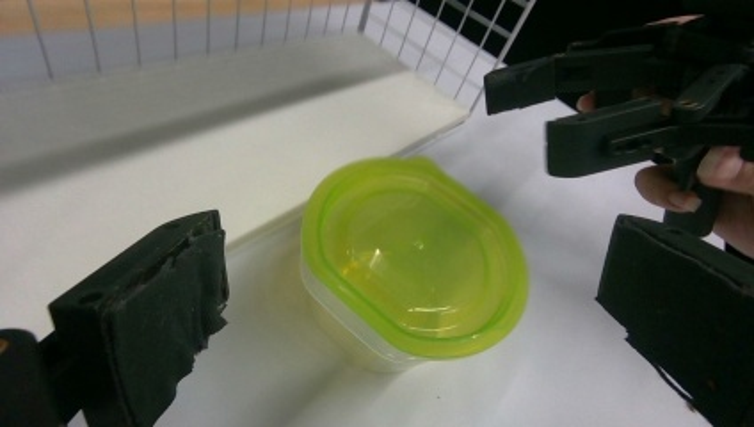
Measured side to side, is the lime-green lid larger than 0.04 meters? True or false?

true

